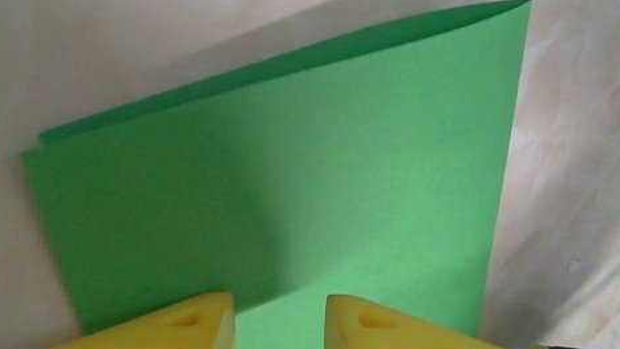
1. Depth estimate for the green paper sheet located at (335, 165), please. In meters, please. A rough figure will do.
0.10m
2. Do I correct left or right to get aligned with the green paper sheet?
right
